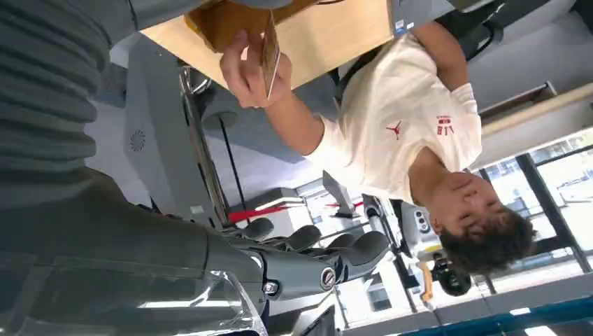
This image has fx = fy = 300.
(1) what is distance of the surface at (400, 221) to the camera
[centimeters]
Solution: 183.9 centimeters
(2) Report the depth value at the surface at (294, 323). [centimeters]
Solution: 506.3 centimeters
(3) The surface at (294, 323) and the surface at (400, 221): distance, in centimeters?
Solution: 399.8 centimeters
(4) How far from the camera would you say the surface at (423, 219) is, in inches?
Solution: 68.7 inches
